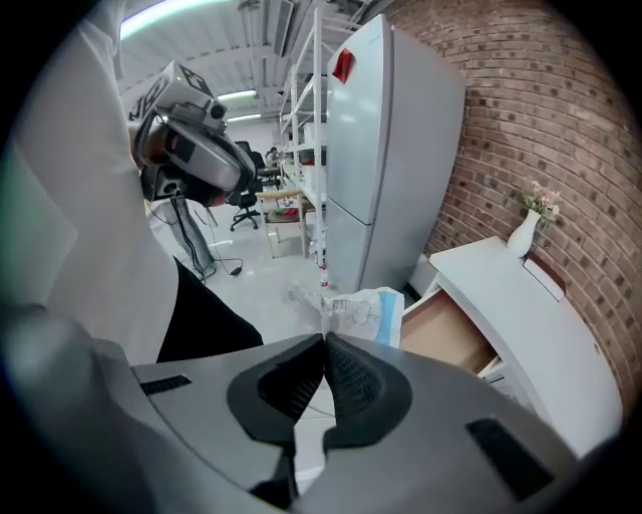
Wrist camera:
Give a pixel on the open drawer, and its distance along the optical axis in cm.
[445, 330], 44.2 cm

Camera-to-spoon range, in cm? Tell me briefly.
I can't spot any spoon.

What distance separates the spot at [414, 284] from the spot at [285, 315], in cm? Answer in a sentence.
Going straight from the spot at [414, 284] to the spot at [285, 315] covers 110.1 cm.

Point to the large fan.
No large fan in view, so I can't say.

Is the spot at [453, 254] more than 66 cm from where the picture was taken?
No.

